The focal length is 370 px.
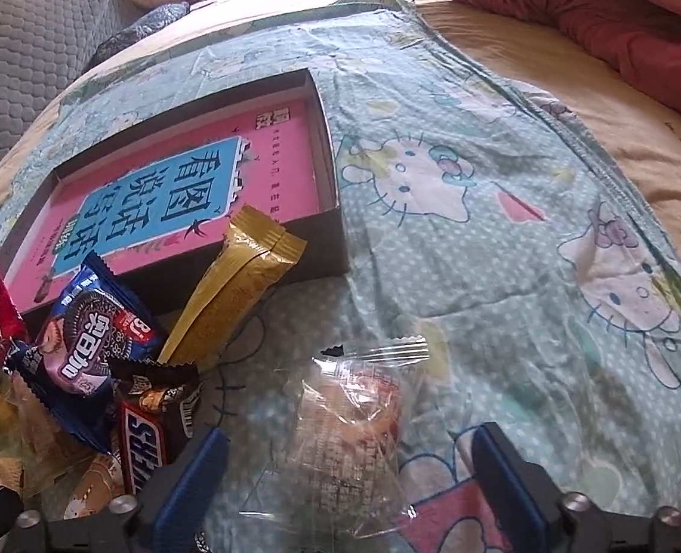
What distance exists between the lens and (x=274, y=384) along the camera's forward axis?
148 millimetres

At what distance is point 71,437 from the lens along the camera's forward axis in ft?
0.411

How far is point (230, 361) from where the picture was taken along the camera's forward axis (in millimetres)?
159

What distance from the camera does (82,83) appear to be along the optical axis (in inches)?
21.95

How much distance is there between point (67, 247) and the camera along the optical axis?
24.6cm

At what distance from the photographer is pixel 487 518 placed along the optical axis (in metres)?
0.100

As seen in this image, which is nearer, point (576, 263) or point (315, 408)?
point (315, 408)

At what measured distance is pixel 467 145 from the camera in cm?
25.1

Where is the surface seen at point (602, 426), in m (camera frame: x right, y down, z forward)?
(0.108, 0.057, 0.113)

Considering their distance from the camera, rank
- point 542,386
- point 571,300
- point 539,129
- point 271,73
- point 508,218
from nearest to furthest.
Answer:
point 542,386, point 571,300, point 508,218, point 539,129, point 271,73

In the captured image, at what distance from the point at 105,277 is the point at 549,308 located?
210 millimetres

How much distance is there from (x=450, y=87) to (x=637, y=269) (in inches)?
9.78

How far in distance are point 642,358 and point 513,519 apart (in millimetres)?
121

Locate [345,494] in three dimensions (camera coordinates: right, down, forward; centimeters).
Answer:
(0.1, 6.0, 8.8)

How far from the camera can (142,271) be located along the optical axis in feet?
0.524

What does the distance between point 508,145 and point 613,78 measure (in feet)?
1.144

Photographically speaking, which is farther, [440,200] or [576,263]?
[440,200]

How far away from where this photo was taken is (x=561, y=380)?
0.421ft

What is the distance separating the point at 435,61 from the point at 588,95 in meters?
0.181

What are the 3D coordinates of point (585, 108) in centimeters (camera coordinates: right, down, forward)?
(24.4, -18.3, 28.7)

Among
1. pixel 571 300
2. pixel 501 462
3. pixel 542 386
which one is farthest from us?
pixel 571 300

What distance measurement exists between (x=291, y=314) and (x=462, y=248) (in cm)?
9.1
